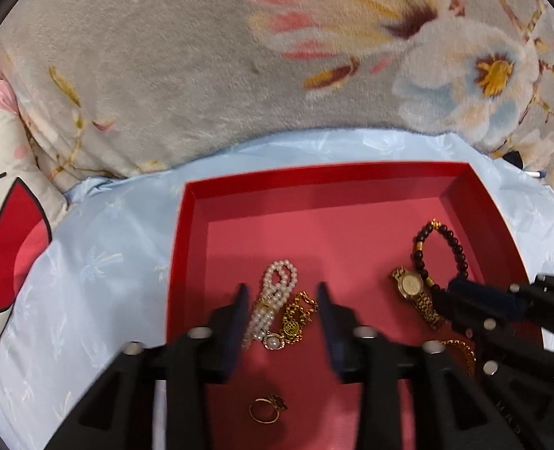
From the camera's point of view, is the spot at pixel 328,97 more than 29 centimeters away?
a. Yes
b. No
b
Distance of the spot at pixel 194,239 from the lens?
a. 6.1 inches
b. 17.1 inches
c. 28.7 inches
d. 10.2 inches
a
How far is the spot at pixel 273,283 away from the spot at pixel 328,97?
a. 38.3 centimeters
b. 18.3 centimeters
b
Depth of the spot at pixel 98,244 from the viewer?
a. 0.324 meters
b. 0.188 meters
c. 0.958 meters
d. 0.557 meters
b
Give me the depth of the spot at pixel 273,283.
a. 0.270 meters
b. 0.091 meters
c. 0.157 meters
c
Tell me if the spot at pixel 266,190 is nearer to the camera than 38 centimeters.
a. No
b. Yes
b
